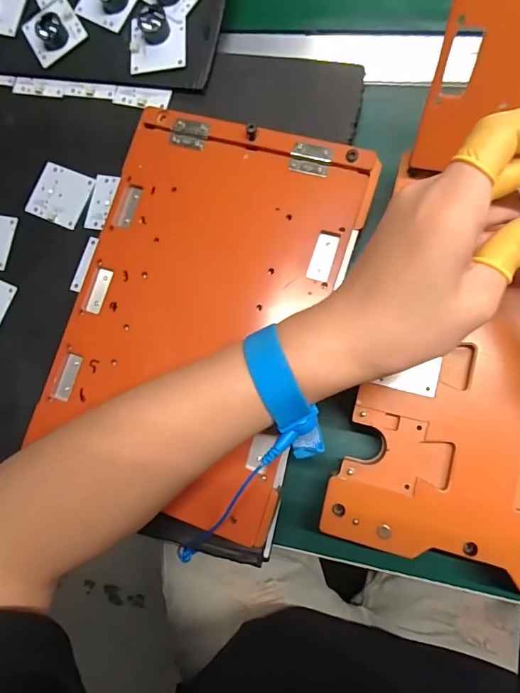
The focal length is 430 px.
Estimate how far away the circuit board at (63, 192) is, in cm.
33.6
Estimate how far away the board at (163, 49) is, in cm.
32.6
